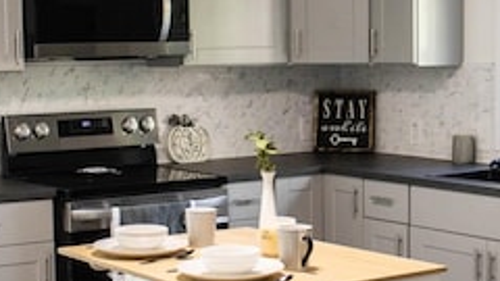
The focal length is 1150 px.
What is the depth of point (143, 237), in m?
3.273
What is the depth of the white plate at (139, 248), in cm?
327.0
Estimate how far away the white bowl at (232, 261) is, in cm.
292.8
